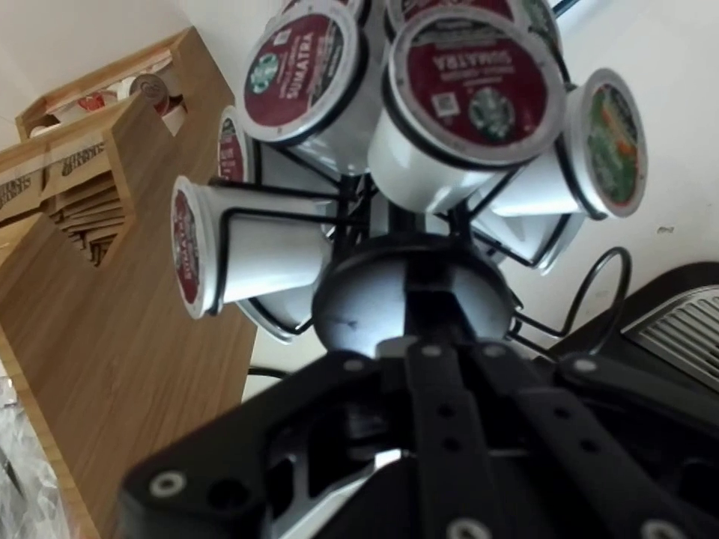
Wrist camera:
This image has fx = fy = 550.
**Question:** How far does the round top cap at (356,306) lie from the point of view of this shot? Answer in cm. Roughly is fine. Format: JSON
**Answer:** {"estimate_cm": 18}

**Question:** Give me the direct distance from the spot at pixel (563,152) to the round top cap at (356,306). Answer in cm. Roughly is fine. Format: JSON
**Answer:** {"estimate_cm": 8}

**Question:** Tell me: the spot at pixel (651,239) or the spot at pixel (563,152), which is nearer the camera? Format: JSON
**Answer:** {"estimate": "spot at pixel (563,152)"}

